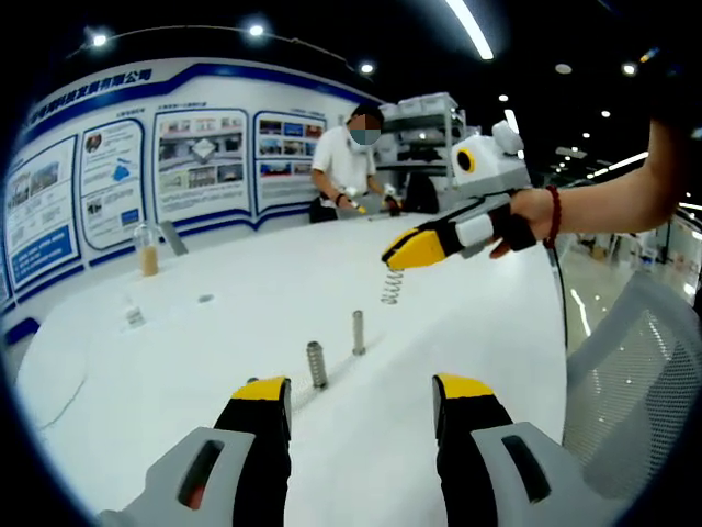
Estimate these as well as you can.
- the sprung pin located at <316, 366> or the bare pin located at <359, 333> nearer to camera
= sprung pin
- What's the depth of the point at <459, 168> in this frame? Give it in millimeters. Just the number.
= 220
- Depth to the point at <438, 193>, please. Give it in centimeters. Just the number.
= 233.3
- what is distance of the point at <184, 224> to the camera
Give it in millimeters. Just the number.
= 1611
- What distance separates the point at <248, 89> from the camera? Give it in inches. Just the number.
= 63.6
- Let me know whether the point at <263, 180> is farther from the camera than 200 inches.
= No
